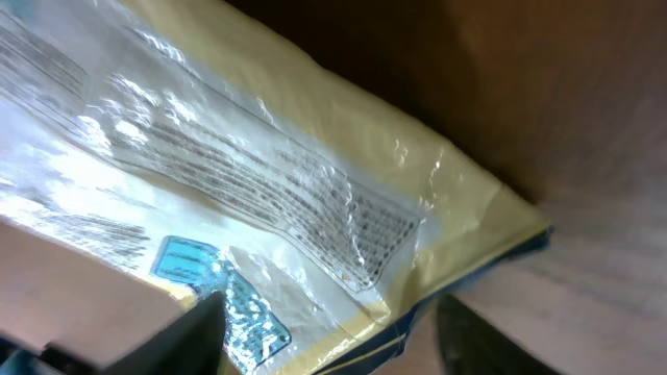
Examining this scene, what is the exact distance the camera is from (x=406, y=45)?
3.19 inches

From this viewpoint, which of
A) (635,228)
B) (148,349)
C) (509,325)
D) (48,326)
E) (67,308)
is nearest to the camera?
(148,349)

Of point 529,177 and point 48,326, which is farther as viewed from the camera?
point 48,326

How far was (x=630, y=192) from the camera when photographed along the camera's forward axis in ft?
0.262

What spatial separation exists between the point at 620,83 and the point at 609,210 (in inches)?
1.27

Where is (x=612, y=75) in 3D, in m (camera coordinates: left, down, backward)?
(-0.058, -0.023, -0.069)

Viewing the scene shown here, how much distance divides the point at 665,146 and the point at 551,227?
0.098ft

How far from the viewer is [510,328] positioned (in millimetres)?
116

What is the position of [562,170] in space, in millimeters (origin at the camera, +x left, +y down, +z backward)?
(-57, -4, -83)

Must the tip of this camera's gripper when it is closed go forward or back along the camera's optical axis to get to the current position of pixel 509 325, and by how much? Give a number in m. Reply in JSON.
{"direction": "forward", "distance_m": 0.021}

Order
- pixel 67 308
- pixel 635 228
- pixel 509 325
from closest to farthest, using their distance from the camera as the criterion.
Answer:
pixel 635 228 → pixel 509 325 → pixel 67 308

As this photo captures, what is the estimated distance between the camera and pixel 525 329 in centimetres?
11.4

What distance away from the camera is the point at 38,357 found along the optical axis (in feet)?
1.300

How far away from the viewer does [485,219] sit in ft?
0.291

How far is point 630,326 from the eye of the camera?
99 mm

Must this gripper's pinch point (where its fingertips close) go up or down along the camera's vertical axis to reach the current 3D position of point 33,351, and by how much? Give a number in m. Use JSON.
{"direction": "down", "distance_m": 0.192}

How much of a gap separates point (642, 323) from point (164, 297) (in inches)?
8.83

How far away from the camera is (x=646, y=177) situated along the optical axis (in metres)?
0.077

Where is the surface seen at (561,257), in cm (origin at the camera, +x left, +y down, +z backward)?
(-6.6, 2.0, -9.5)

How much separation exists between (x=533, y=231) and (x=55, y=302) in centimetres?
38.0

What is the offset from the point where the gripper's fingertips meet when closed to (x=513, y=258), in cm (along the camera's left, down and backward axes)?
(-5.5, -1.3, -0.6)

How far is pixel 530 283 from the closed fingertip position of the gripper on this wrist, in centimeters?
6.3

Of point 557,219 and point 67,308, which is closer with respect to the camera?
point 557,219

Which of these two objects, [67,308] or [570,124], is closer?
[570,124]

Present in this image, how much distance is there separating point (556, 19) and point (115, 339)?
365 mm

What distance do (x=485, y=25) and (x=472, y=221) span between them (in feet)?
0.155

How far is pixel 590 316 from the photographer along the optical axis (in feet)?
0.333
